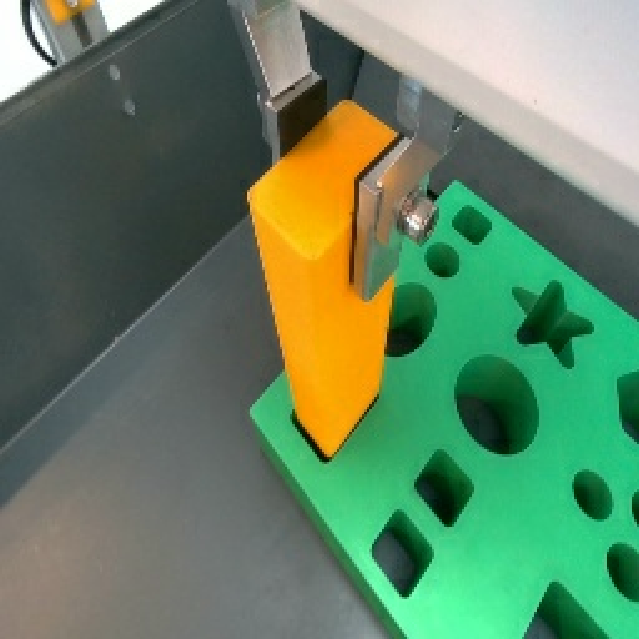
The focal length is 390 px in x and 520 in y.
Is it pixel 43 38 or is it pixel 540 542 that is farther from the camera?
pixel 43 38

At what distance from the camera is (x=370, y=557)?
21.7 centimetres

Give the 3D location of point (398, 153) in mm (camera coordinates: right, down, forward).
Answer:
(25, -36, 112)

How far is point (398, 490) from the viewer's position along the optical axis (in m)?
0.232

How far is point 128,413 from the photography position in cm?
30.9

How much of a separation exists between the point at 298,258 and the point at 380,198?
28mm

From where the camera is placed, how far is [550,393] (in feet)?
0.834

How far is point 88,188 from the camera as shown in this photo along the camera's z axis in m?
0.282

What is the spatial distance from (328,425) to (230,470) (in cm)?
11.9

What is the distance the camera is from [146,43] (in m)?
0.279

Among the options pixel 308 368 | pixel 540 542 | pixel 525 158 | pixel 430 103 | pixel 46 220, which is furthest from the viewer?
pixel 525 158

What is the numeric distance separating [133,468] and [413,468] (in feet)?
0.668

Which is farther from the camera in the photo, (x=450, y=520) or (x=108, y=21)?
(x=108, y=21)

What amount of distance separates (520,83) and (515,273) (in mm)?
256

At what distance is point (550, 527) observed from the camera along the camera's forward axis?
221 millimetres

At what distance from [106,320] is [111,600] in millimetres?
160

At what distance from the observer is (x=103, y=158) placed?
28.3 cm

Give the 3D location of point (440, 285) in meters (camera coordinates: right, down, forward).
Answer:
(0.096, -0.019, 0.291)

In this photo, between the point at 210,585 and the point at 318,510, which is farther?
the point at 210,585

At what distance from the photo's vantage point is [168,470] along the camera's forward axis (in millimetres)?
289

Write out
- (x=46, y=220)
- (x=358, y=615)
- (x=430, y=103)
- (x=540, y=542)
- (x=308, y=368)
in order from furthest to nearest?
(x=46, y=220) → (x=358, y=615) → (x=540, y=542) → (x=308, y=368) → (x=430, y=103)

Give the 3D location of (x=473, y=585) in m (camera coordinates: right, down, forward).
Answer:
(0.087, 0.109, 0.210)

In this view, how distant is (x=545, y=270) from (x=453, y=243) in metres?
0.070
